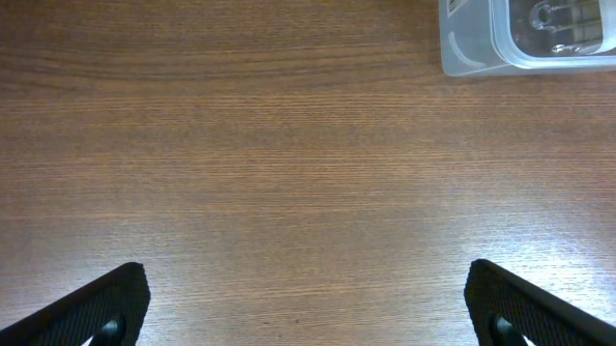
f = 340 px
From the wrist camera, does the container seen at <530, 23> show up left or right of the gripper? Going by the photo, right.
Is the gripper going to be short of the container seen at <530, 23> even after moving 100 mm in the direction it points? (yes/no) yes
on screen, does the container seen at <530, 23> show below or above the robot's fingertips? In the camera image, the container seen at <530, 23> is above the robot's fingertips.
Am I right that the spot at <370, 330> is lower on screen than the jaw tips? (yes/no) Yes.
